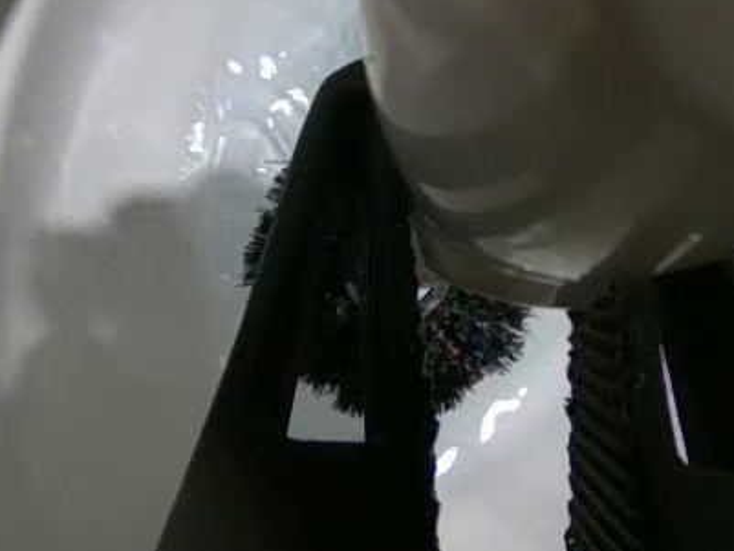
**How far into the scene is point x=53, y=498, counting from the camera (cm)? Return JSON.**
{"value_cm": 36.4}

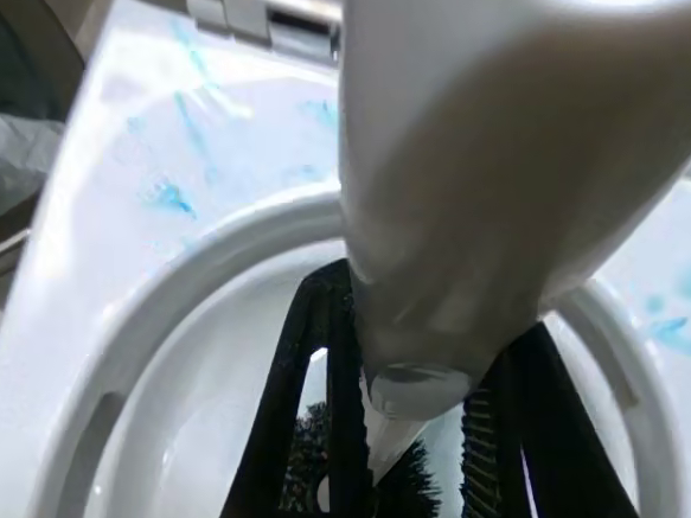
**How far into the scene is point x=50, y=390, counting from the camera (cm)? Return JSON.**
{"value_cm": 35.2}

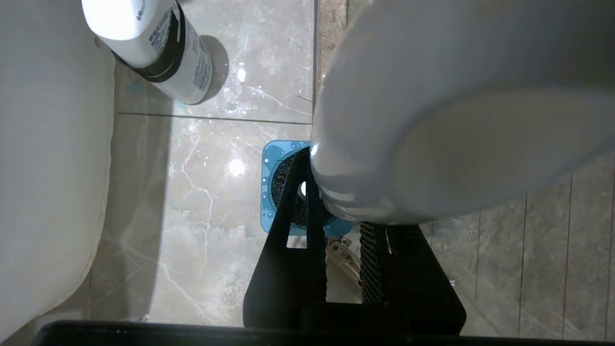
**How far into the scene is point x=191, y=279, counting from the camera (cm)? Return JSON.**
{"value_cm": 48.5}

